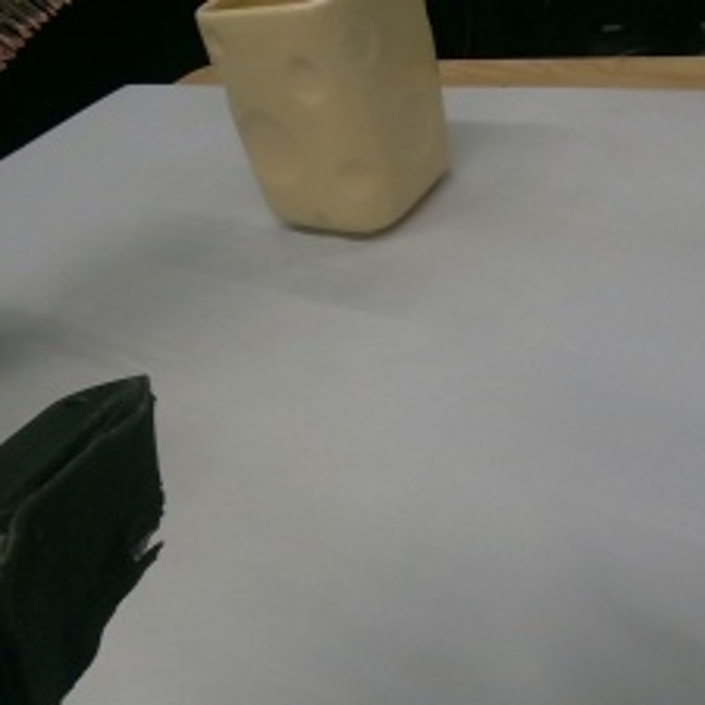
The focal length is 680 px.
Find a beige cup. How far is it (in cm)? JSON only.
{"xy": [324, 64], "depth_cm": 27.7}
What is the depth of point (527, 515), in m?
0.204
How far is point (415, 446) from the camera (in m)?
0.234
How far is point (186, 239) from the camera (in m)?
0.384
